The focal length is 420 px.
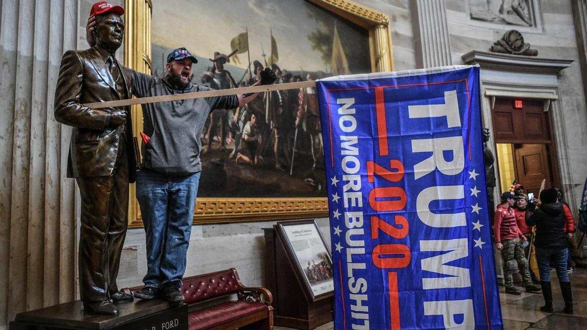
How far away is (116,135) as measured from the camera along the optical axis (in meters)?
2.56

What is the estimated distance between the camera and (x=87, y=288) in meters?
2.39

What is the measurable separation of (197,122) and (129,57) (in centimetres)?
213

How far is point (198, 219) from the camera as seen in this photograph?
489cm

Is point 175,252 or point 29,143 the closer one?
point 175,252

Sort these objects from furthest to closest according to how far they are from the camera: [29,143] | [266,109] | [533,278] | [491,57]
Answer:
[491,57], [533,278], [266,109], [29,143]

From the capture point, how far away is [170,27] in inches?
199

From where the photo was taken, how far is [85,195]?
8.08ft

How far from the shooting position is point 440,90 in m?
2.62

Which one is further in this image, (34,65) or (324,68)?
(324,68)

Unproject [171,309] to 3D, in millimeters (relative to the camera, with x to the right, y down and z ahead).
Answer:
(-755, 897, 2607)

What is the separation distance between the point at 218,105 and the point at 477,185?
1.81 meters

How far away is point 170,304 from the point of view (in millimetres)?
2609

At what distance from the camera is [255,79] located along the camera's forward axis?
5.92 m

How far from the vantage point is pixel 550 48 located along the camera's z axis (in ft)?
32.0

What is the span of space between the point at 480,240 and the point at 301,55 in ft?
15.5

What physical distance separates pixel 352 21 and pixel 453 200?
566 centimetres

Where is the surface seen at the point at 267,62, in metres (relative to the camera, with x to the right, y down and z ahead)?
(-0.37, -1.48, 6.09)

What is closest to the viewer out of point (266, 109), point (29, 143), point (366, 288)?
point (366, 288)

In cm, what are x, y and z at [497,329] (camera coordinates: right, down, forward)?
(116, 93, 238)

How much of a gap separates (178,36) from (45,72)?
1.64 m

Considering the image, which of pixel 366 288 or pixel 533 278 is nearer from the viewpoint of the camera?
pixel 366 288

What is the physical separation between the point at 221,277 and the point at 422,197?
120 inches
